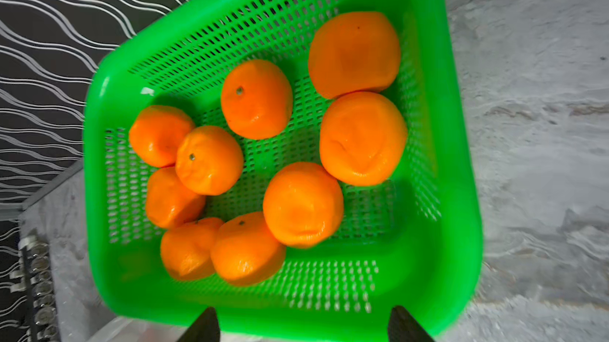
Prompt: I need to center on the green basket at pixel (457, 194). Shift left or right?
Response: Right for the green basket at pixel (457, 194).

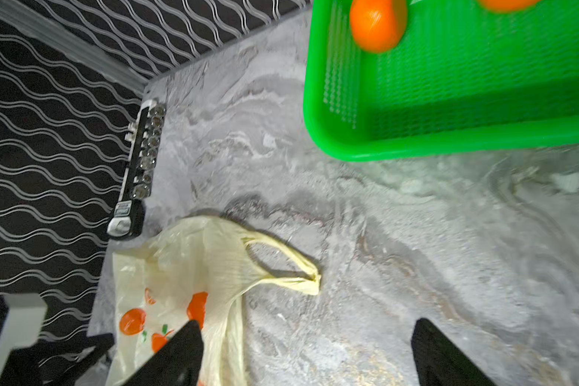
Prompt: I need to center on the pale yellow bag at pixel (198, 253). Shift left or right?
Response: Left for the pale yellow bag at pixel (198, 253).

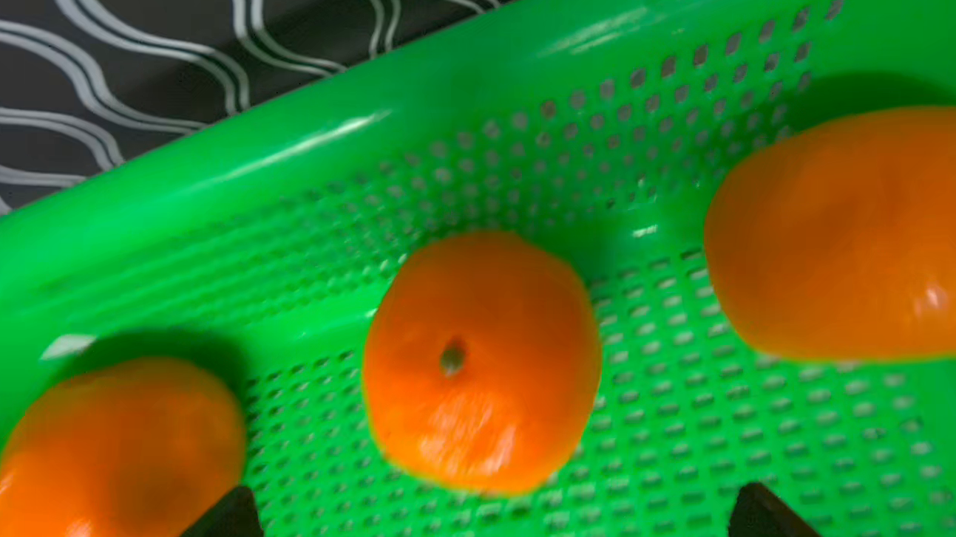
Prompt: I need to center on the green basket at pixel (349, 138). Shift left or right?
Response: Left for the green basket at pixel (349, 138).

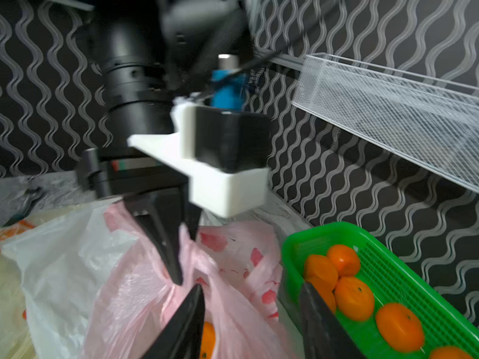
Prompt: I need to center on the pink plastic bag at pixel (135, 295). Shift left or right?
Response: Left for the pink plastic bag at pixel (135, 295).

